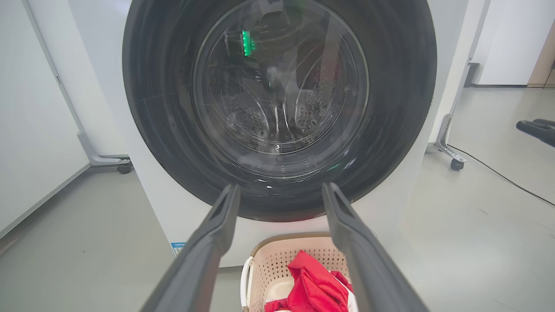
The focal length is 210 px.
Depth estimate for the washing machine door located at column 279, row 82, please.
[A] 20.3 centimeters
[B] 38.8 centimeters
[B] 38.8 centimeters
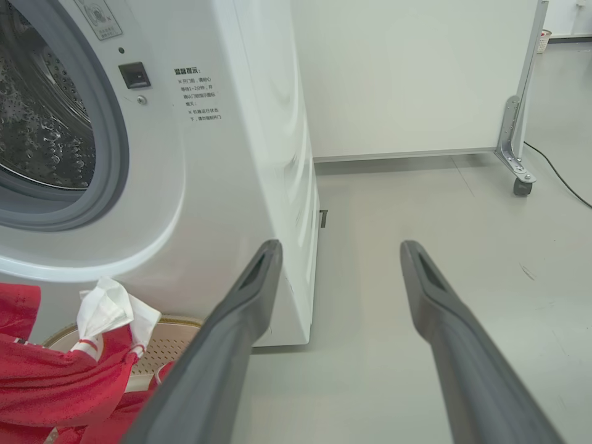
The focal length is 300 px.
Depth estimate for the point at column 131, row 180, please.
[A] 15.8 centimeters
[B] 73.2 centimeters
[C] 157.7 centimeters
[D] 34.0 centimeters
[D] 34.0 centimeters
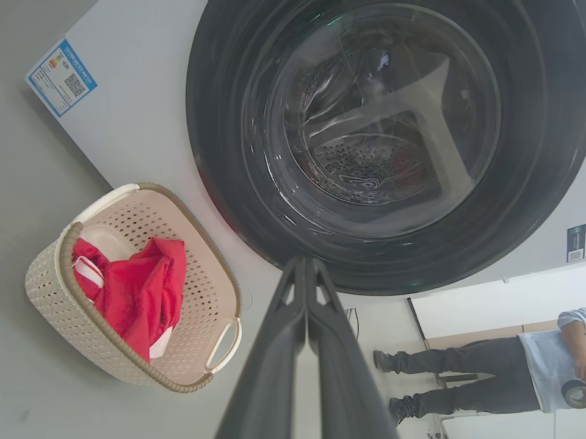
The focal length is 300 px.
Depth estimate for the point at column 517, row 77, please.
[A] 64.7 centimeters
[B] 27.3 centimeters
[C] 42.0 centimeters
[B] 27.3 centimeters
